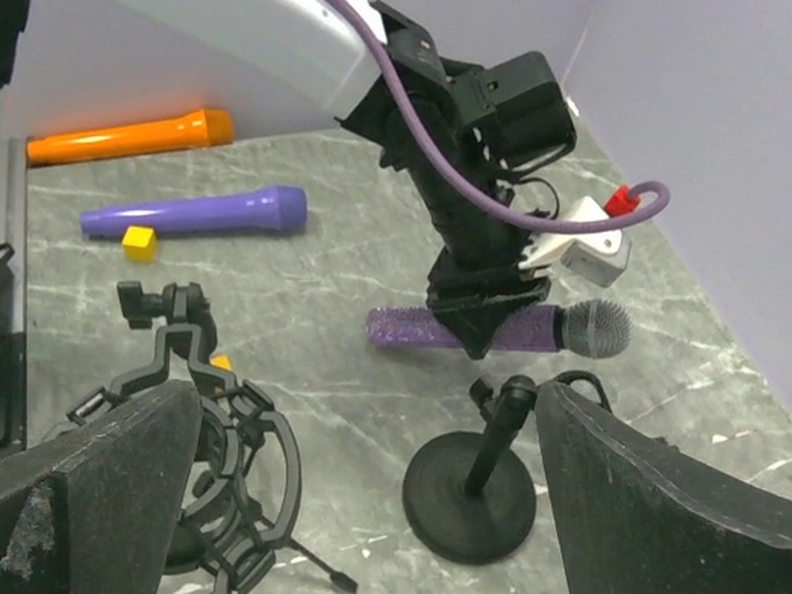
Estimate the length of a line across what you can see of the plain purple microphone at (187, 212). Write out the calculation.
True size ≈ 23.4 cm
Endpoints: (80, 216), (306, 208)
Apparent size = √((306 - 80)² + (216 - 208)²) = 226 px
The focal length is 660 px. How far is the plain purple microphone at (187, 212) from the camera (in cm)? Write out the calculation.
Distance from the camera = focal length × true size / apparent size = 660 × 23.4 / 226 = 68.3 cm
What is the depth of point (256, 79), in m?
0.79
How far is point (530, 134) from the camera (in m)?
0.44
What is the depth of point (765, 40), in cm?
62.7
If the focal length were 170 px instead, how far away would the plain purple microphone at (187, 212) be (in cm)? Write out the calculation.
Distance from the camera = focal length × true size / apparent size = 170 × 23.4 / 226 = 17.6 cm
